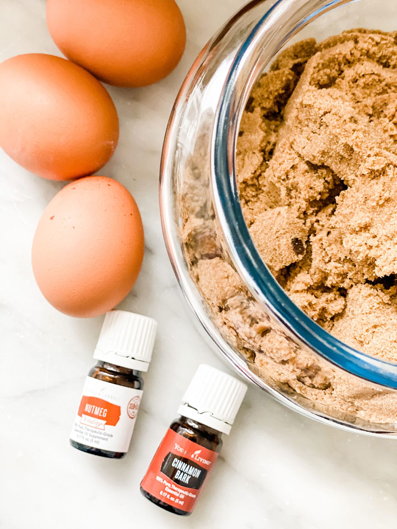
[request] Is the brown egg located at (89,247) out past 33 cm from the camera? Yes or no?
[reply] no
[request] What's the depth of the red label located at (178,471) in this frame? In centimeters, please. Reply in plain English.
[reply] The distance between the lens and the red label located at (178,471) is 27.5 cm.
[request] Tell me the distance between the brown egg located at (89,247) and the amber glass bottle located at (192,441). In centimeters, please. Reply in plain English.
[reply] Taking depth into account, the brown egg located at (89,247) and the amber glass bottle located at (192,441) are 8.5 cm apart.
